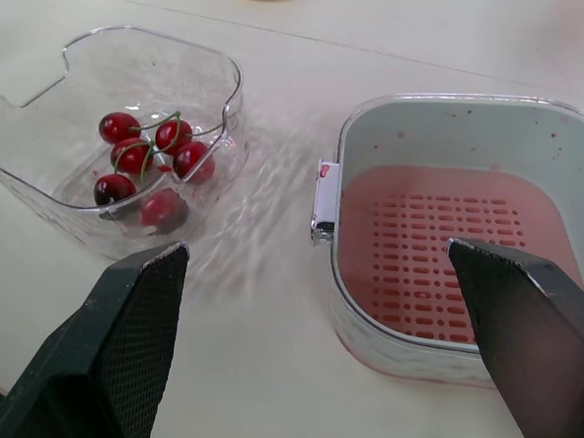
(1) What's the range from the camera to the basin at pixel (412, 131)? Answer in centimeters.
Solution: 23.7 cm.
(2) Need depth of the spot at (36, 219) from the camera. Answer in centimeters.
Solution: 28.2 cm.
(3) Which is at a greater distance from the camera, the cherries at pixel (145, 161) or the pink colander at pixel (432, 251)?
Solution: The cherries.
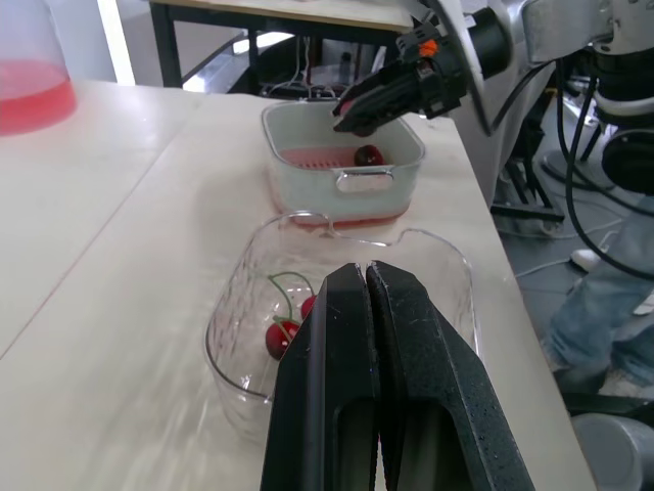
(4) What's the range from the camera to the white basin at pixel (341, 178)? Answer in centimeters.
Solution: 36.0 cm.
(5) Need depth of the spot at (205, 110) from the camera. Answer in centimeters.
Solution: 59.2 cm.
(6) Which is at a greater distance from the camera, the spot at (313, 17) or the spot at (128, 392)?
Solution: The spot at (313, 17).
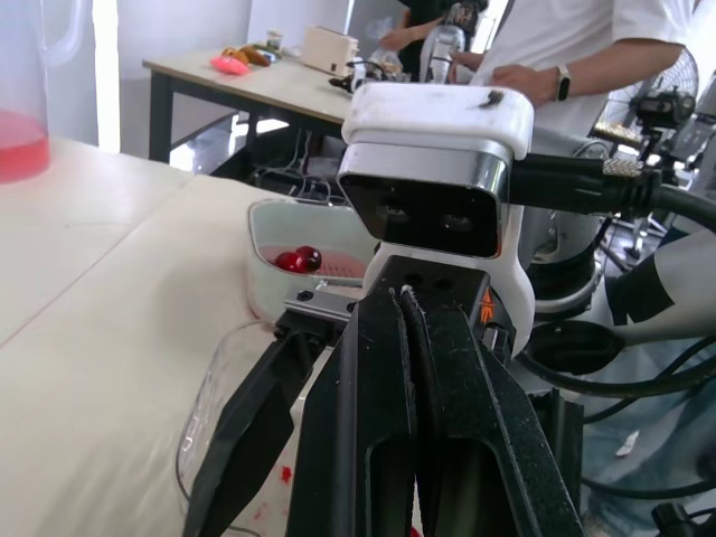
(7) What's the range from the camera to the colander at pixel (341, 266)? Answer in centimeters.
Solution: 49.5 cm.
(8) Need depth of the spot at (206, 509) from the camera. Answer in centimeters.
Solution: 8.6 cm.
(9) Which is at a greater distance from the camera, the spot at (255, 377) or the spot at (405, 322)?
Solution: The spot at (255, 377).
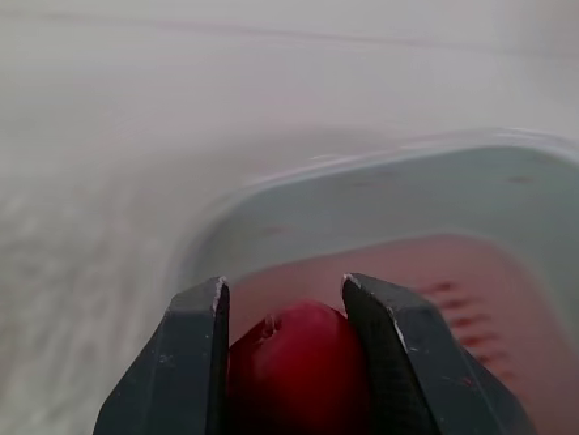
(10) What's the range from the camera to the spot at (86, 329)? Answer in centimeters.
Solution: 19.8 cm.
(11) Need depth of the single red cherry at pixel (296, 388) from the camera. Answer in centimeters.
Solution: 7.6 cm.
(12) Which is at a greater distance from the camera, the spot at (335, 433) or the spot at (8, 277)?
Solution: The spot at (8, 277).
